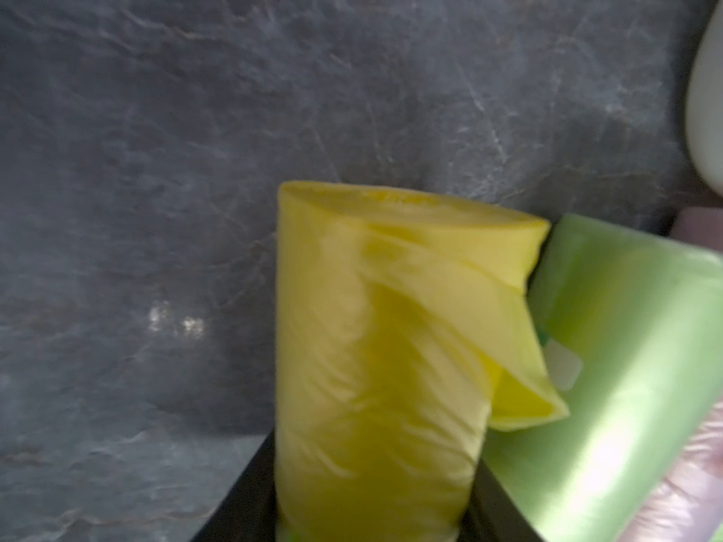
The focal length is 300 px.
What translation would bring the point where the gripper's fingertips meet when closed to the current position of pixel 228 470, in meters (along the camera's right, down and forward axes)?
(-0.044, 0.014, 0.008)

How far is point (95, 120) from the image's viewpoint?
6.4cm

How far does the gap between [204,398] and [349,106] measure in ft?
0.292

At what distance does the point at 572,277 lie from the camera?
0.081 m

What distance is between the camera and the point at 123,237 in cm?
7.3

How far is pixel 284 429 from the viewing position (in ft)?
0.226

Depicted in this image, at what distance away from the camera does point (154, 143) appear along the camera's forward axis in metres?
0.068

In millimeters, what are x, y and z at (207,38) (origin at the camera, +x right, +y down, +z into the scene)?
(-33, -47, 64)

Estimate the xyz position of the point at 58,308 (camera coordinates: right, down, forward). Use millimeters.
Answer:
(-76, 9, 74)

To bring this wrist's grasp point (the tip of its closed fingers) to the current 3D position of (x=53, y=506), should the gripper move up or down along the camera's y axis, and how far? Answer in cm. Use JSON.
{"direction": "down", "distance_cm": 1.8}

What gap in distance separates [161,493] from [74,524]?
0.026 metres

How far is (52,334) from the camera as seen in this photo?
0.250 feet

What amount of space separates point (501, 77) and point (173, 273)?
0.100 meters

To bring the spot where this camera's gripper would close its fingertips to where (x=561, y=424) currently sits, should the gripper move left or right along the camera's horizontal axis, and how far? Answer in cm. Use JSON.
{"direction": "right", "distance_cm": 5.3}

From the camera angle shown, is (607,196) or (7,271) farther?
(607,196)

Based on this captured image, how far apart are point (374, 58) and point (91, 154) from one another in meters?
0.068

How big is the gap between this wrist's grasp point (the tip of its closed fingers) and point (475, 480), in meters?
0.040

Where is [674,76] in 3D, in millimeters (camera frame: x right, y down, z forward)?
(96, -56, 95)

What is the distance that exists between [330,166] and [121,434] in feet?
0.314

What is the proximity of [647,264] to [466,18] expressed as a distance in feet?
0.225

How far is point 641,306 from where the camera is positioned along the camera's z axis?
2.72 inches

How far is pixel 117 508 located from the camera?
0.098 meters

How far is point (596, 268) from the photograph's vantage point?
0.076m

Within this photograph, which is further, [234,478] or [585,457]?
[234,478]
